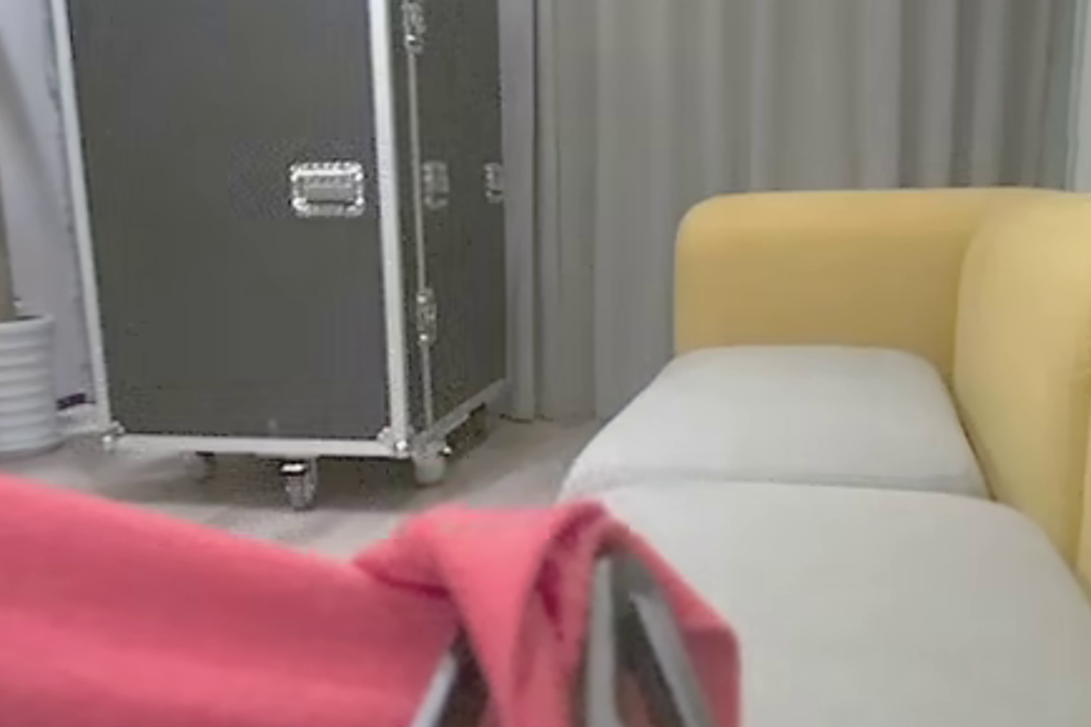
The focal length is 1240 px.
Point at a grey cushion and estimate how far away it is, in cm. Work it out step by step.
Pixel: (821, 427)
Edge pixels: (613, 421), (956, 421)
Size in the image = 956 - 613 = 343 px
Actual size ≈ 51.8 cm
Depth = focal length × actual size / size in the image = 1240 × 51.8 / 343 = 187.3 cm
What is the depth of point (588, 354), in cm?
357.9
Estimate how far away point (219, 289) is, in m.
2.59
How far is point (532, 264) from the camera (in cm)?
356.1
